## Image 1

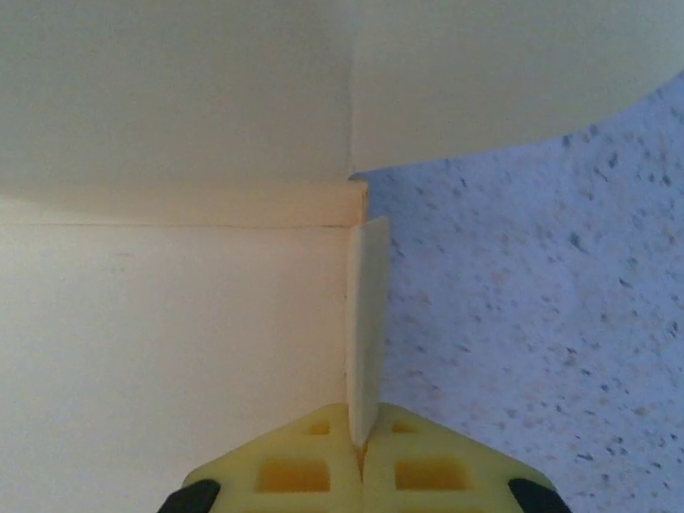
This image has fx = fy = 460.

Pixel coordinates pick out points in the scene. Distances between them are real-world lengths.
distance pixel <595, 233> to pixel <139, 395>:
14 cm
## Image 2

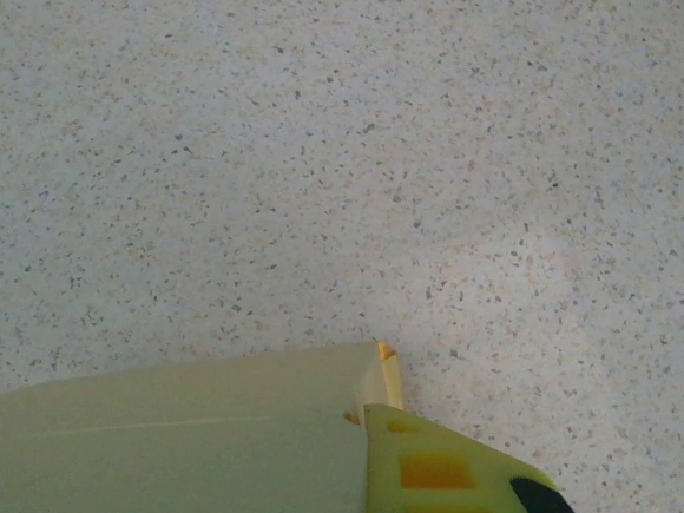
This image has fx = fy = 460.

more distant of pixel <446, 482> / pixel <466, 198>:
pixel <466, 198>
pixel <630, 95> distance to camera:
24 cm
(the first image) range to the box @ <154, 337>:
12 cm
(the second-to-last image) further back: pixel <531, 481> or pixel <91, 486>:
pixel <91, 486>
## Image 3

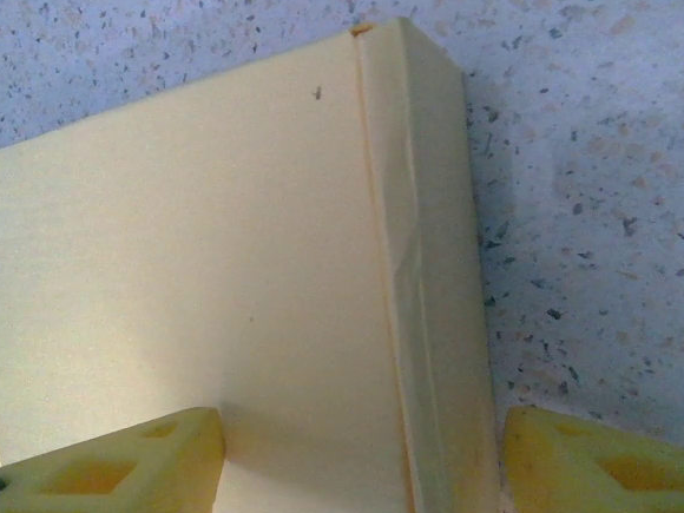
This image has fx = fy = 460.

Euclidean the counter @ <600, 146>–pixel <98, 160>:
10 cm
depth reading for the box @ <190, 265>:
9 cm
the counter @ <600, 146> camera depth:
9 cm
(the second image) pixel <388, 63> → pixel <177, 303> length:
18 cm
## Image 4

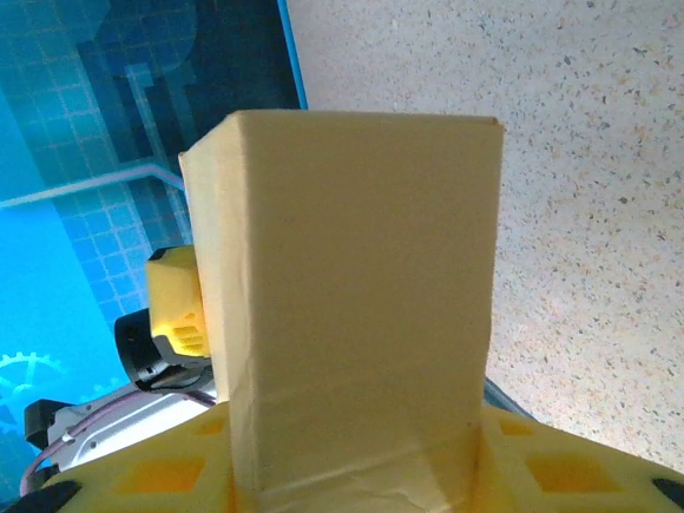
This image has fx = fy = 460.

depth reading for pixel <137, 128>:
73 cm
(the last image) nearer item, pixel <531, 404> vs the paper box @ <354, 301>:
the paper box @ <354, 301>
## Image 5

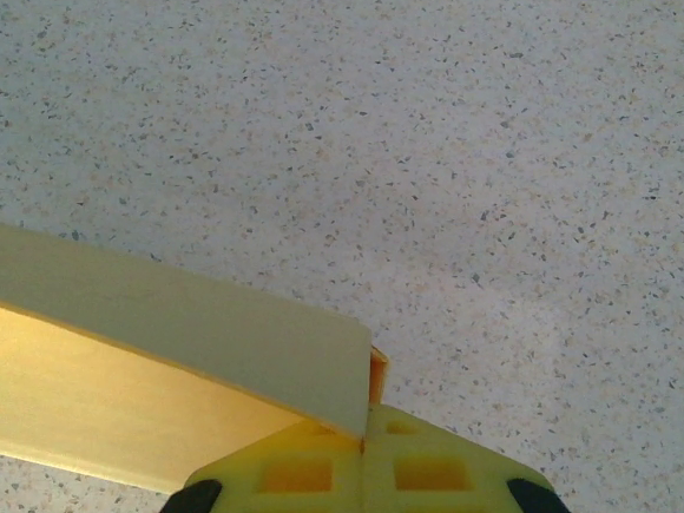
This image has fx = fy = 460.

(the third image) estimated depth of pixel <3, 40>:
18 cm
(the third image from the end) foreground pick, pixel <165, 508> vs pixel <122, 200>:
pixel <165, 508>
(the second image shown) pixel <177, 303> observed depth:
24 cm
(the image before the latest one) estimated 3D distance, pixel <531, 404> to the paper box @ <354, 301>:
33 cm
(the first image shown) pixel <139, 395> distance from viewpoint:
12 cm
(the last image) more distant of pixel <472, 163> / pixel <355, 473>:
pixel <472, 163>
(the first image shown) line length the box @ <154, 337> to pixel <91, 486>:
5 cm
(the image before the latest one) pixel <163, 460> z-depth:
7 cm
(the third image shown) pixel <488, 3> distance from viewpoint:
9 cm
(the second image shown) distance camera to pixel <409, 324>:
23 cm
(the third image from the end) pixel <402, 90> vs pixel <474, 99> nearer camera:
pixel <402, 90>
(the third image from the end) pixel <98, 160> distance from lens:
10 cm
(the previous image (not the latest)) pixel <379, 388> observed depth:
7 cm
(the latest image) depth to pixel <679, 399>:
20 cm
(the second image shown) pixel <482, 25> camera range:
26 cm
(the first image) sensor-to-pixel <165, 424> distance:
13 cm
